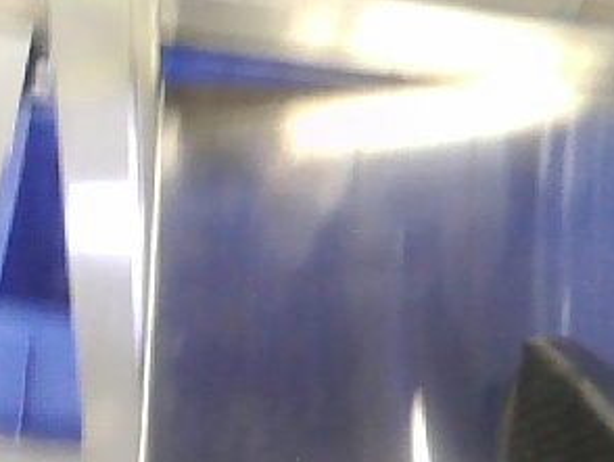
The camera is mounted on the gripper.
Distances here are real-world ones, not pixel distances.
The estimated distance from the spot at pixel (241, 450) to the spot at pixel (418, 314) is 11.7 cm.
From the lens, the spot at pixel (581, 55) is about 67.7 cm away.
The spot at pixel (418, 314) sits 49.1 cm from the camera.
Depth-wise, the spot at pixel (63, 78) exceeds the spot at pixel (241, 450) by 18.6 cm.
